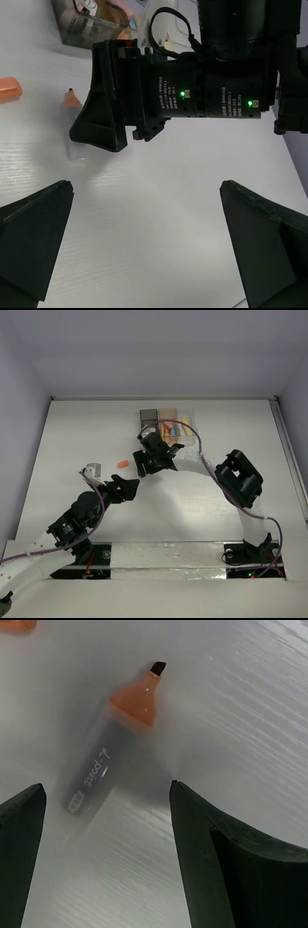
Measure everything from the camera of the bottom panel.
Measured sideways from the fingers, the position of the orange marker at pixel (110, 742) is 0.2 cm to the right.
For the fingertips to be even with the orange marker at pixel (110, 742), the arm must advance 1.3 cm.
